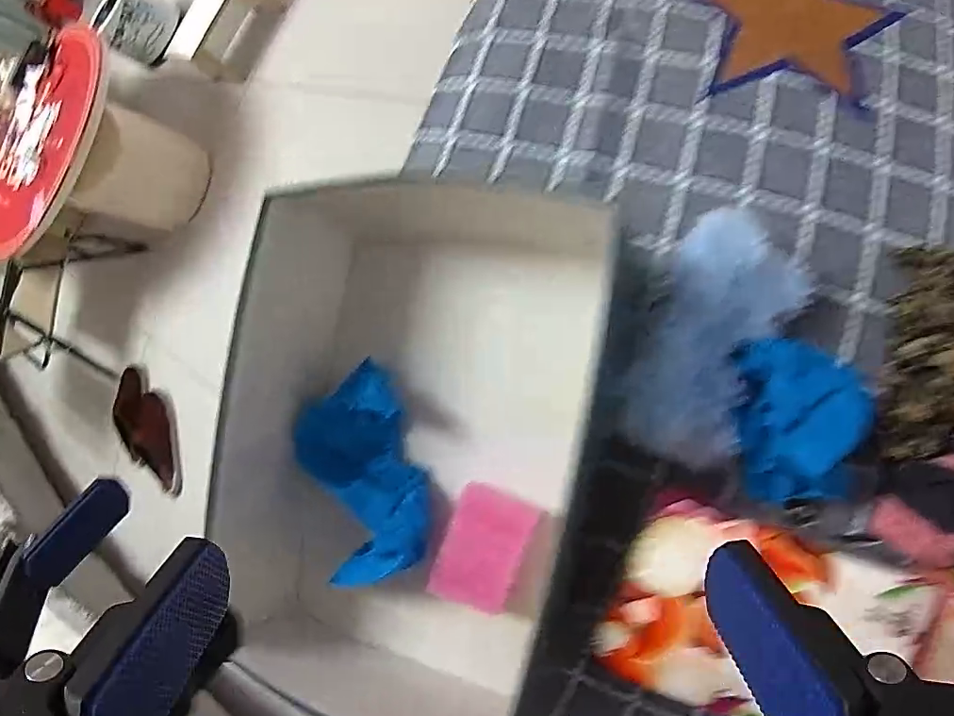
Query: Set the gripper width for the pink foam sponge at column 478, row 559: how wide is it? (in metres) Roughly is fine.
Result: about 0.05 metres
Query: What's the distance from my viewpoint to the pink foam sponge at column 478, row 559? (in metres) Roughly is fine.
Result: about 0.32 metres
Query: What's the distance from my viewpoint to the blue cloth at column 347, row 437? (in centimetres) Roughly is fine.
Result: about 35 centimetres
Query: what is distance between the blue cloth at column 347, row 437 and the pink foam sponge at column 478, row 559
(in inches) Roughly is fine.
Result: about 4 inches
